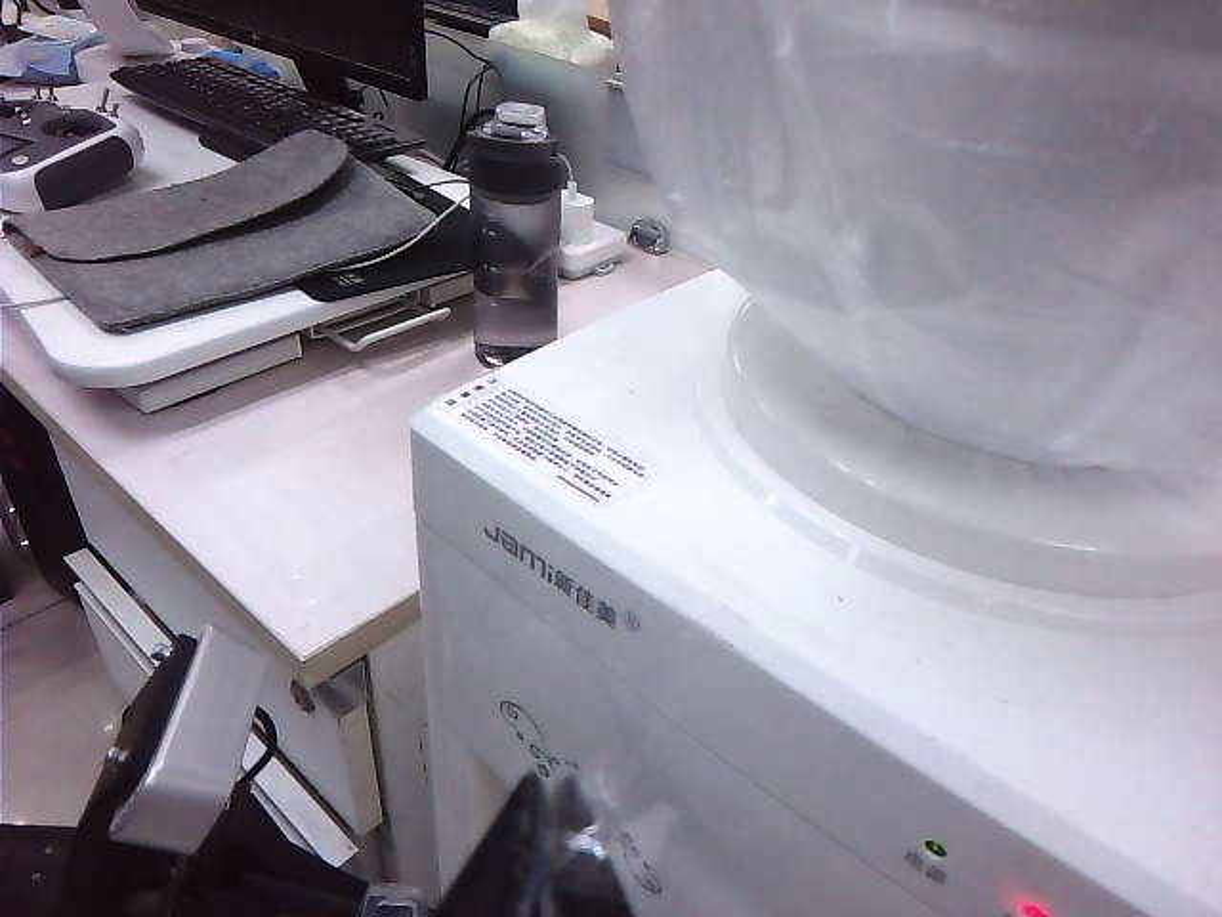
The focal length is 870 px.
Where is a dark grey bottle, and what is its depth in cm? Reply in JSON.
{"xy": [512, 237], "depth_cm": 66.3}
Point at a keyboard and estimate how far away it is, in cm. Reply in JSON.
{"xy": [251, 106], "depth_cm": 97.4}
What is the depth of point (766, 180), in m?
0.213
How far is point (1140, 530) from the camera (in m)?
0.242
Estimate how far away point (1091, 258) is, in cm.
16.7
